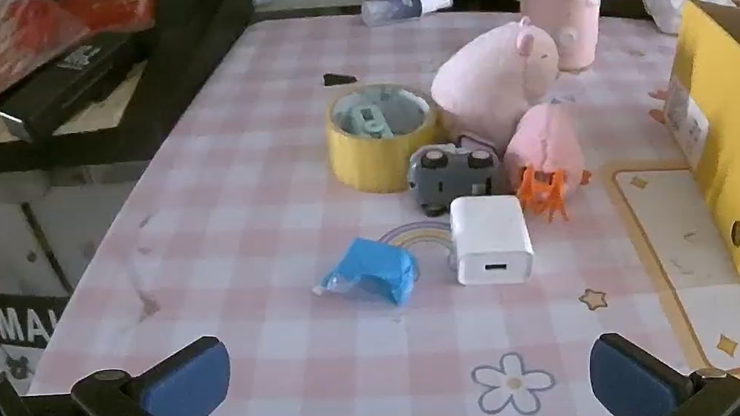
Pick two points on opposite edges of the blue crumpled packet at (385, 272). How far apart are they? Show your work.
Actual size ≈ 4.5 cm
Edge pixels: (335, 265), (416, 277)
Size in pixels = √((416 − 335)² + (277 − 265)²) = 82 px
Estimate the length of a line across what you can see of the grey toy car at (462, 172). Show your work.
Actual size ≈ 6.3 cm
Edge pixels: (409, 187), (502, 162)
Size in pixels = √((502 − 409)² + (187 − 162)²) = 96 px
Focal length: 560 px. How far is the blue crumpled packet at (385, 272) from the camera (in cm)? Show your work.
Distance from the camera = focal length × actual size / size in pixels = 560 × 4.5 / 82 = 30.7 cm
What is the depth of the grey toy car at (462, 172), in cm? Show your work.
Distance from the camera = focal length × actual size / size in pixels = 560 × 6.3 / 96 = 36.8 cm
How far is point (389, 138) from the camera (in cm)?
37.5
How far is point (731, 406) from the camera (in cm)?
7.5
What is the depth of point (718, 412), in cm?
7.4
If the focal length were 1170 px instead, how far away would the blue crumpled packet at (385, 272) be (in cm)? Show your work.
Distance from the camera = focal length × actual size / size in pixels = 1170 × 4.5 / 82 = 64.2 cm
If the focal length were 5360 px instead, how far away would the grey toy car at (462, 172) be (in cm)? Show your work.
Distance from the camera = focal length × actual size / size in pixels = 5360 × 6.3 / 96 = 351.8 cm
